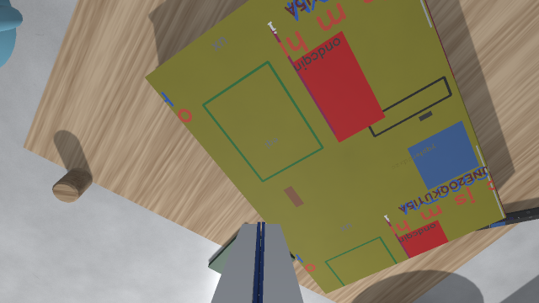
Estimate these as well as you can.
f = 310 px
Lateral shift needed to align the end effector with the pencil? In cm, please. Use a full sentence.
Relative to the jaws, the side-to-side position of the pencil is 21.1 cm to the right.
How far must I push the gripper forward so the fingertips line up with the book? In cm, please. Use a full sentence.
The axial distance from the jaws to the book is 8.9 cm.
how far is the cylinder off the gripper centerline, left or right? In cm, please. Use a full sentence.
Seen from the wrist camera, the cylinder is offset from the fingertips by 14.2 cm to the left.
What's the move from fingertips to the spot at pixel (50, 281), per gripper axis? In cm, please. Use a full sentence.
The three-part move needed to put the fingertips on the spot at pixel (50, 281) is 21.2 cm to the left, 16.2 cm down and 10.3 cm forward.
